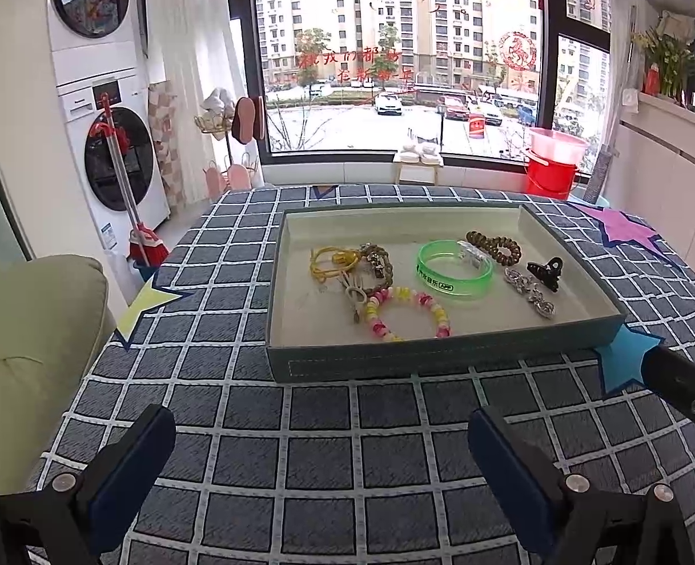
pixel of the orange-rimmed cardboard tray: not in frame
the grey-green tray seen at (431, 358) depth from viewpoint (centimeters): 22.2
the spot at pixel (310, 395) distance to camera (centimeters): 21.9
